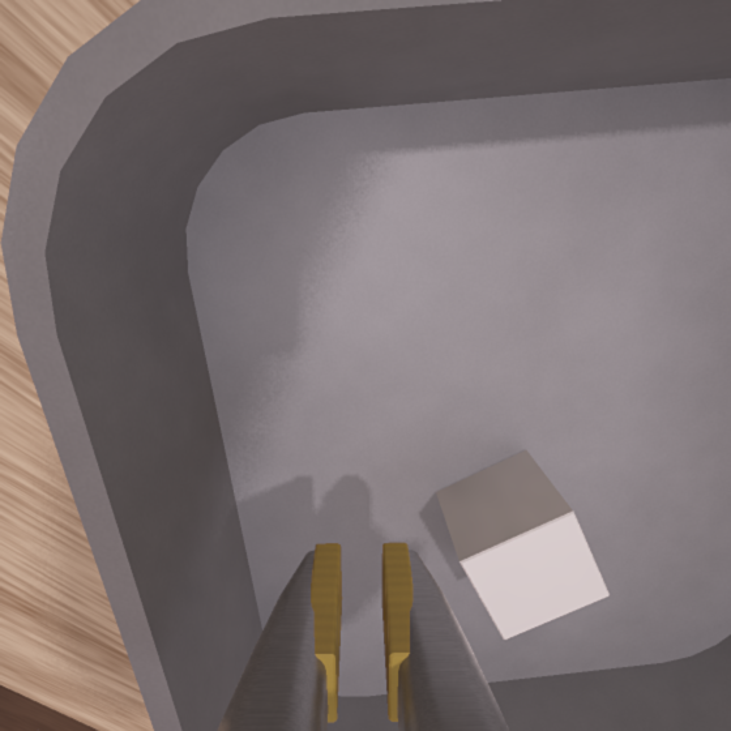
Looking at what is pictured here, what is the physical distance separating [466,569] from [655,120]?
0.155 meters

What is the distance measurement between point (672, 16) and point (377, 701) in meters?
0.266

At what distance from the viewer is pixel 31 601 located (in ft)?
0.652

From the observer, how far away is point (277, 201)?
147 millimetres

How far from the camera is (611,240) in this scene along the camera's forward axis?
157 millimetres

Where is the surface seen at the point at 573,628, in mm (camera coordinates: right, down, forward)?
(97, 123, 216)

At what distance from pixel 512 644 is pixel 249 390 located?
0.172 m

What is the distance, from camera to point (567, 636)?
21.7 cm

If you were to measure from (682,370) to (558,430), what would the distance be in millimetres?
51

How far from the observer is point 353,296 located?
0.159 meters

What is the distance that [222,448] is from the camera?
0.565 feet

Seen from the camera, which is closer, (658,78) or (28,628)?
(658,78)

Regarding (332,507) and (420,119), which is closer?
(420,119)

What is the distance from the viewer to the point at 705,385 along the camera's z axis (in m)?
0.178

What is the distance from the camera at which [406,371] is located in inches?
6.64

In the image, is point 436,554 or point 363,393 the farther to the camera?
point 436,554

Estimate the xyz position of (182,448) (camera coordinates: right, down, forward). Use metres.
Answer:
(-0.053, 0.024, 0.133)
